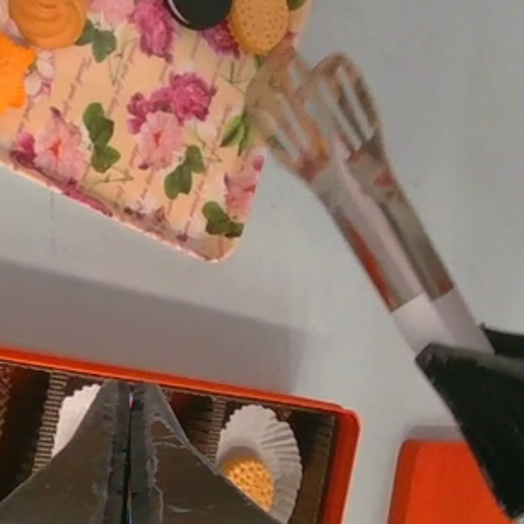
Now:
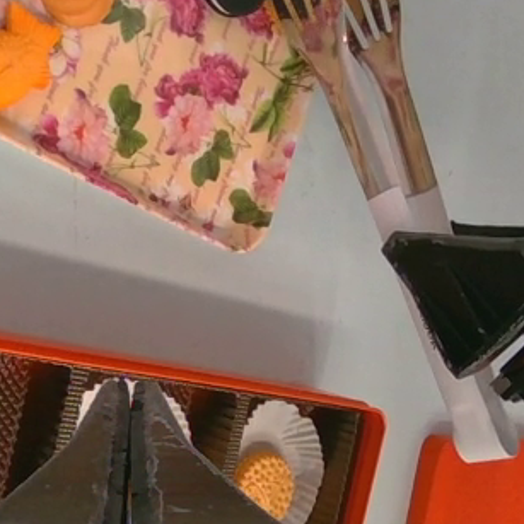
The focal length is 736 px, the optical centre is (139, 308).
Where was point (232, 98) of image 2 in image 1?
[202, 114]
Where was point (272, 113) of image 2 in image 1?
[241, 128]
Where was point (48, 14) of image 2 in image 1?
[22, 37]
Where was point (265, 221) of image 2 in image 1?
[237, 231]
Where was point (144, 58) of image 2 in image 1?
[115, 78]
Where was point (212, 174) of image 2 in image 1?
[185, 188]
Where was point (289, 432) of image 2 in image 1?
[267, 437]
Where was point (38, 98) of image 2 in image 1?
[14, 116]
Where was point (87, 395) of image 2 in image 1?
[74, 398]
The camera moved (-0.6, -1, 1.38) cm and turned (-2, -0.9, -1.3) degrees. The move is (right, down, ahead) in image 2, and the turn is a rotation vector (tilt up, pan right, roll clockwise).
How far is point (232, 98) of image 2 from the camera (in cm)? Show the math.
Same point in image 1: (202, 114)
Lens distortion: small
Without the rotation = (202, 114) rotated by (2, 0.9, 1.3) degrees = (219, 88)
Parallax in x = 219 - 232 = -13 px
Pixels from centre = 219 - 139 = 80 px
Depth = (focal length * move right - pixels from centre * move ahead) / parallax = (736 * (-0.6) - 80 * 1.38) / (-13) = (-441.6 - 110.4) / (-13) = -552 / (-13) = 42.5 cm
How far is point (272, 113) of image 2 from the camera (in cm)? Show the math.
Same point in image 1: (241, 128)
Lens distortion: small
Without the rotation = (241, 128) rotated by (2, 0.9, 1.3) degrees = (258, 103)
Parallax in x = 258 - 272 = -14 px
Pixels from centre = 258 - 139 = 119 px
Depth = (focal length * move right - pixels from centre * move ahead) / parallax = (736 * (-0.6) - 119 * 1.38) / (-14) = (-441.6 - 164.22) / (-14) = -605.82 / (-14) = 43.3 cm
